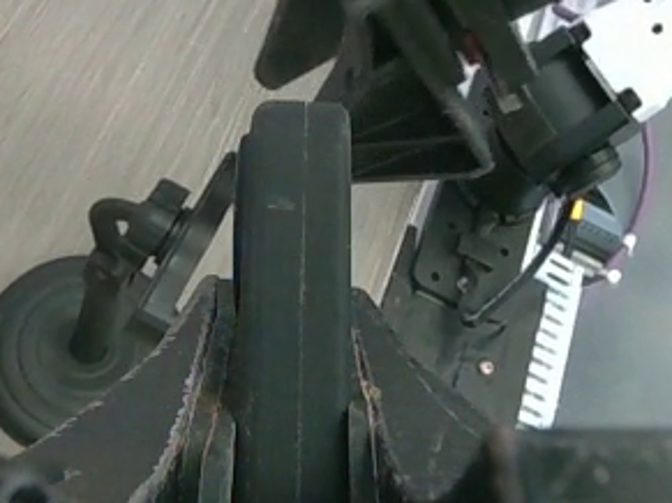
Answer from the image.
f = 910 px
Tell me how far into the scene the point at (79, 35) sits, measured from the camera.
57.0 centimetres

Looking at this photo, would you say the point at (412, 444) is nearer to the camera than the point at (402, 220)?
yes

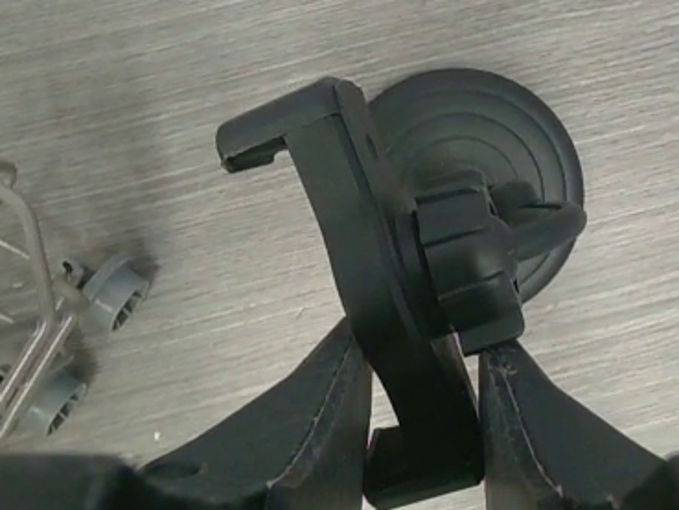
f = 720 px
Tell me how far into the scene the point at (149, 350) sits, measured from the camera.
33.7 centimetres

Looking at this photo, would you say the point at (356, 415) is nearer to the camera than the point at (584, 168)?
yes

